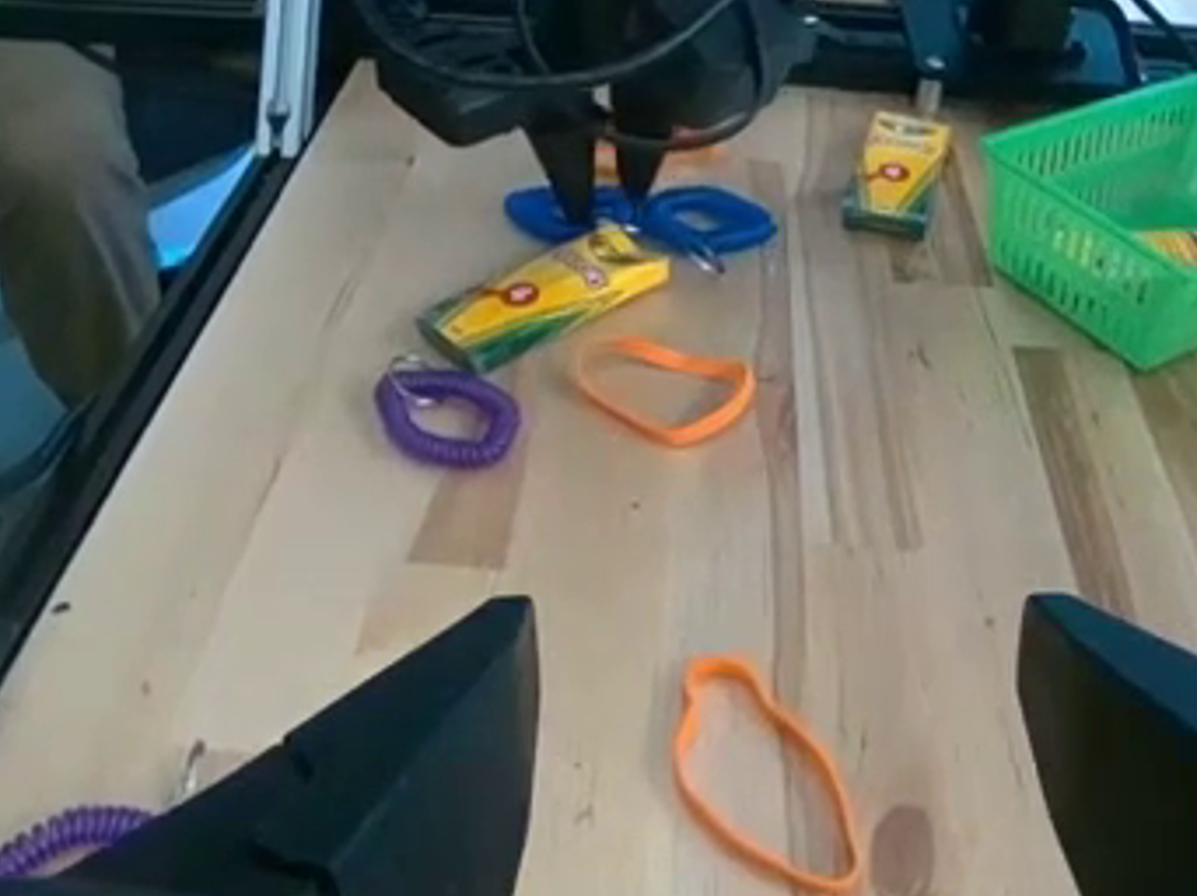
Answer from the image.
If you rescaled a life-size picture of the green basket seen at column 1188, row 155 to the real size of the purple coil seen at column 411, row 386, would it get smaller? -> Yes
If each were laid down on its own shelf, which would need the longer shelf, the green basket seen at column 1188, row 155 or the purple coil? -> The green basket
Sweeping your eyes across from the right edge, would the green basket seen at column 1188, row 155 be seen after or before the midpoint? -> Before
